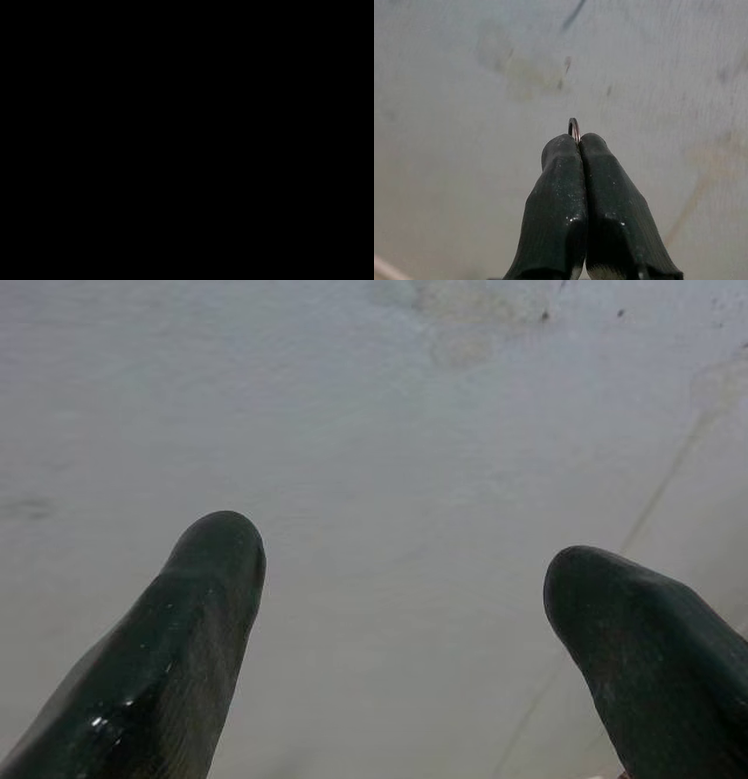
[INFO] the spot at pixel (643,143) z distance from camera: 252 mm.
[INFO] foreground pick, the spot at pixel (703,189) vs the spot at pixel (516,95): The spot at pixel (703,189).
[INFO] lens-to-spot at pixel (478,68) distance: 290 mm.
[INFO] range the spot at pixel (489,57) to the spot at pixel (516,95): 54 mm.
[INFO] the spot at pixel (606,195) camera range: 61 mm.
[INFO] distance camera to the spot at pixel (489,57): 279 mm.
